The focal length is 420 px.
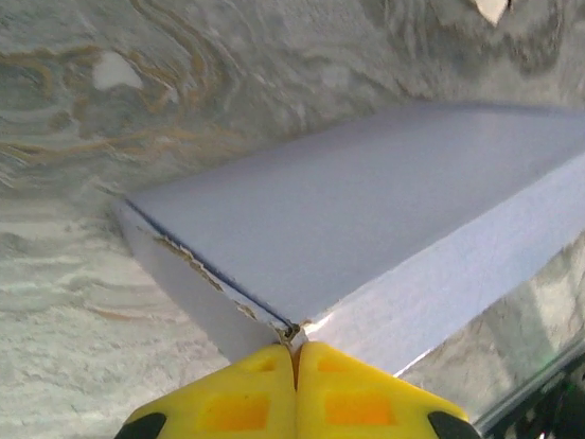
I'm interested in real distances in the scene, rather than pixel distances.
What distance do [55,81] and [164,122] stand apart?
0.049 m

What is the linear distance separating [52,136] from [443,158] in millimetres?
165

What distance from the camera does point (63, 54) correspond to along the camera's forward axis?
0.587 ft

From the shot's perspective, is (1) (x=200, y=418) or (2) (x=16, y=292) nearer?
(1) (x=200, y=418)

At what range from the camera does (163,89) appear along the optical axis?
0.203 meters

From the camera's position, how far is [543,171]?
14.2 cm

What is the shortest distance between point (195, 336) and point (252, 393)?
0.154 meters

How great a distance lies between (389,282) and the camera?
0.103 m

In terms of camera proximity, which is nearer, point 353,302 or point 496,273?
point 353,302

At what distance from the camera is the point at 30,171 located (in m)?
0.173

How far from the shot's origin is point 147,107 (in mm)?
199

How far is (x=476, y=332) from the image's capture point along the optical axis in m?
0.349

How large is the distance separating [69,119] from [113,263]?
0.067 m

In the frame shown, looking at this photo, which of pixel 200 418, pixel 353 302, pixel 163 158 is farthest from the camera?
pixel 163 158

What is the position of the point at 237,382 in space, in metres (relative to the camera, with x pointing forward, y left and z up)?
(0.074, 0.010, -0.029)

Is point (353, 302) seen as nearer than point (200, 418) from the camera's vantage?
No

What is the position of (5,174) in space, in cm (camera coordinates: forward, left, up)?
(16.8, 11.8, 1.9)

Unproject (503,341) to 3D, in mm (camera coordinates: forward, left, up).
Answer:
(373, -189, -109)

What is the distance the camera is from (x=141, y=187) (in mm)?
198

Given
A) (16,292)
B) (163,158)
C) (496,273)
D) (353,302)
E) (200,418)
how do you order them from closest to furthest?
1. (200,418)
2. (353,302)
3. (496,273)
4. (16,292)
5. (163,158)

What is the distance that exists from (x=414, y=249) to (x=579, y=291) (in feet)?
1.475

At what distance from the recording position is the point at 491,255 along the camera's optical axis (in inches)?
5.21

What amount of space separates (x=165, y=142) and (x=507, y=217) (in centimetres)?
15.4
